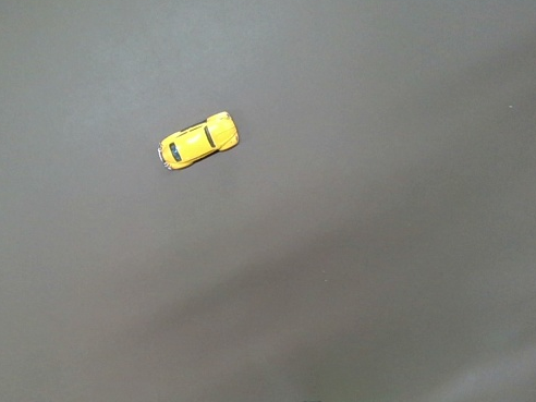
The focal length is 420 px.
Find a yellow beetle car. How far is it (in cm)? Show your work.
Position in the image: (214, 135)
Edge pixels: (161, 159), (234, 125)
Span in the image = sqrt((234 - 161)**2 + (159 - 125)**2) = 81 px
True span ~ 10.9 cm
Depth = focal length * true span / span in the image = 420 * 10.9 / 81 = 56.5 cm
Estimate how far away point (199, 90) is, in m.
0.568
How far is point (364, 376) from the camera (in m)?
0.684
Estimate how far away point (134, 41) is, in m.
0.550
